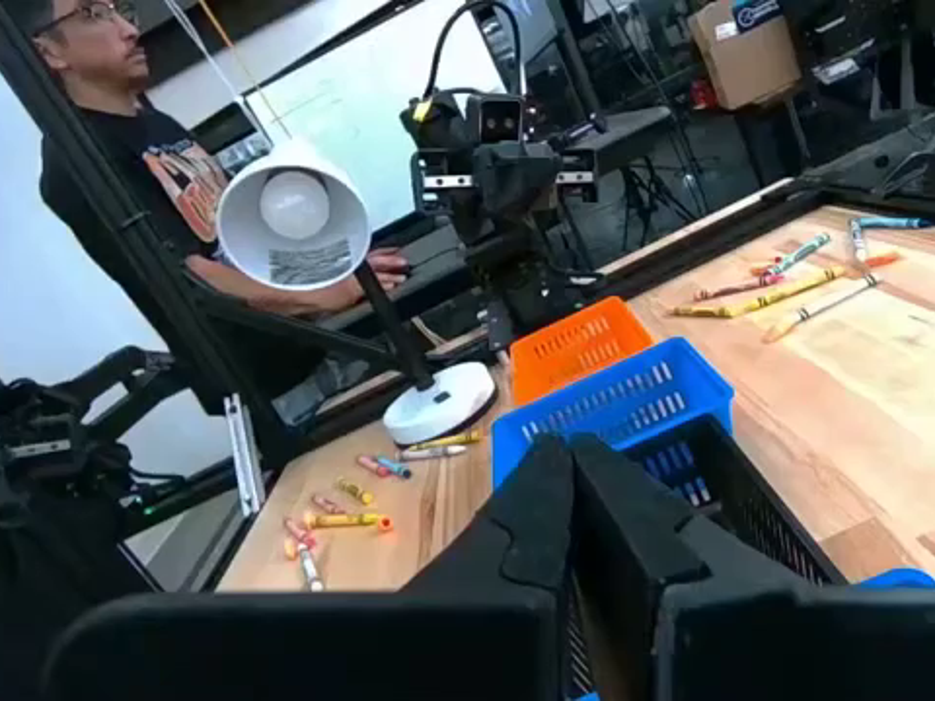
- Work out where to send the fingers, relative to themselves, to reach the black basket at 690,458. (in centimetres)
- Right: 9.0 cm, then down: 12.9 cm, then forward: 22.2 cm.
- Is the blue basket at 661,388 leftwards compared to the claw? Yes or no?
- No.
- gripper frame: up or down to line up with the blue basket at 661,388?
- Down.
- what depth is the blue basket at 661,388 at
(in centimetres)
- 46.5 cm.
